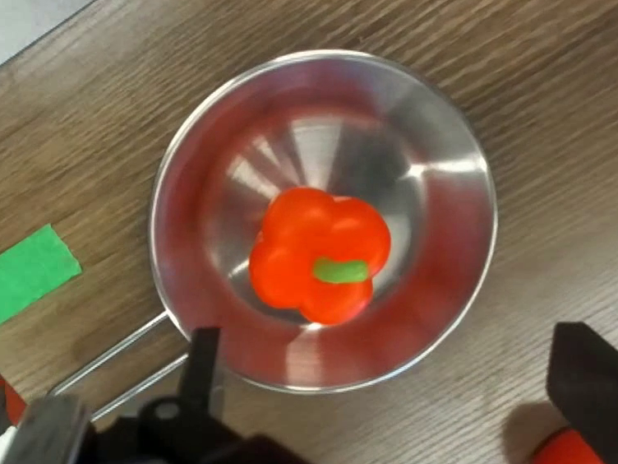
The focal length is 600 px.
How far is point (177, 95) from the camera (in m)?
0.242
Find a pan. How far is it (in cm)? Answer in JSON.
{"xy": [442, 240], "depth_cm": 26.4}
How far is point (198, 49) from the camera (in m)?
0.237
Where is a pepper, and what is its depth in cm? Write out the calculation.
Pixel: (294, 245)
Edges: (259, 231), (374, 276)
Apparent span = sqrt((374 - 259)^2 + (276 - 231)^2) = 123 px
Real span: about 4.8 cm
Depth = focal length * real span / apparent span = 600 * 4.8 / 123 = 23.4 cm
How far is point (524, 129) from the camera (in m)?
0.258
